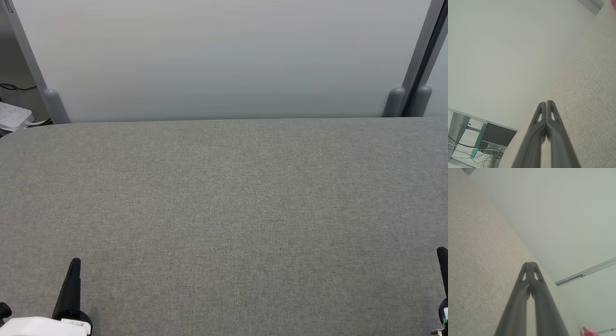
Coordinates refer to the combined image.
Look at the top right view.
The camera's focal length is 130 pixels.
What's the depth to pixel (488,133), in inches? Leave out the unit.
61.5

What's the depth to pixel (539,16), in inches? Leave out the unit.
25.2

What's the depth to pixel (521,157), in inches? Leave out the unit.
2.3

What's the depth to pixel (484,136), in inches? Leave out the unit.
59.2

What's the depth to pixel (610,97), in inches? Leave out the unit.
7.2

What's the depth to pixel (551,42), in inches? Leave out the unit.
27.3

